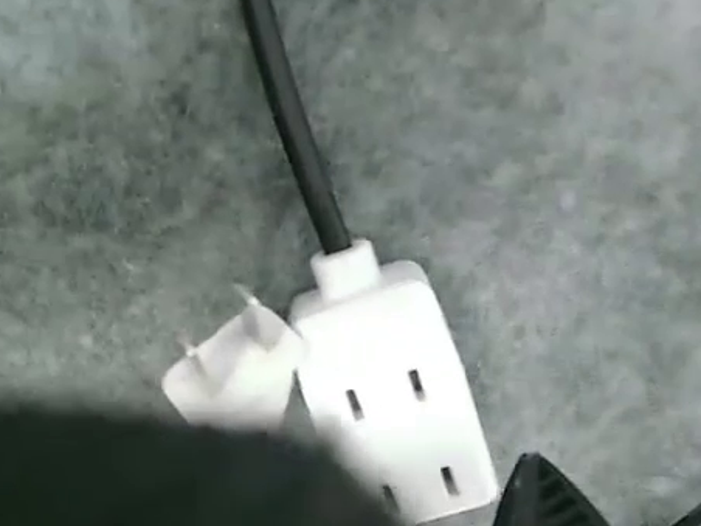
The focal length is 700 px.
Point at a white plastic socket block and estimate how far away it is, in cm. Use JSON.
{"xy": [386, 391], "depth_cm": 13.4}
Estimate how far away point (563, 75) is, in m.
0.128
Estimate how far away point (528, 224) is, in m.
0.140
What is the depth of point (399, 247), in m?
0.141
